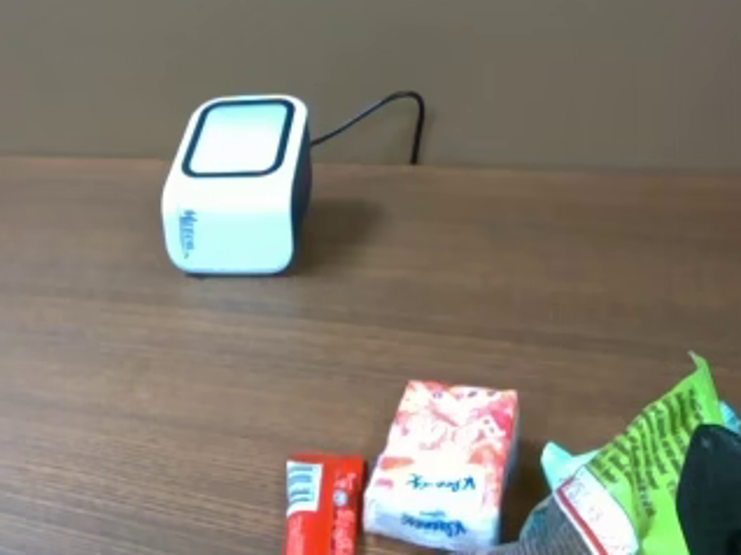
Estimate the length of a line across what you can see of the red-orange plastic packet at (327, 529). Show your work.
Actual size ~ 2.8 cm
Edges: (288, 527), (358, 531)
Size in the image = sqrt((358 - 288)**2 + (531 - 527)**2) = 70 px
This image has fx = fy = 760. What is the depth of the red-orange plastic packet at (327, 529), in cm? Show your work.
Depth = focal length * actual size / size in the image = 760 * 2.8 / 70 = 30.4 cm
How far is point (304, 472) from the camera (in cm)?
32.9
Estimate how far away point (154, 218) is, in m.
0.60
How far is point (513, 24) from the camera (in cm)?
57.1
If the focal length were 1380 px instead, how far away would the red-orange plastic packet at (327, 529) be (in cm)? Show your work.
Depth = focal length * actual size / size in the image = 1380 * 2.8 / 70 = 55.2 cm
